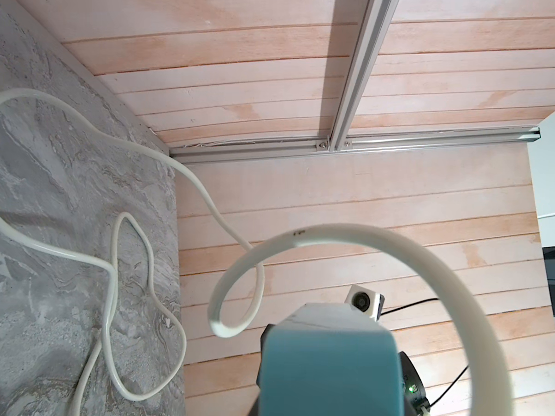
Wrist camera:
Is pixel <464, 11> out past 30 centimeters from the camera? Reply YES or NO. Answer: YES
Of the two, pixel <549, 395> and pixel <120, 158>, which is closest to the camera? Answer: The nearer one is pixel <120, 158>.
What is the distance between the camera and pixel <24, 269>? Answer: About 32.2 centimeters from the camera.
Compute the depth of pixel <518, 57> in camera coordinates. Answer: That's 49.5 centimeters.
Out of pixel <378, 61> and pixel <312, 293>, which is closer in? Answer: Pixel <378, 61> is closest.
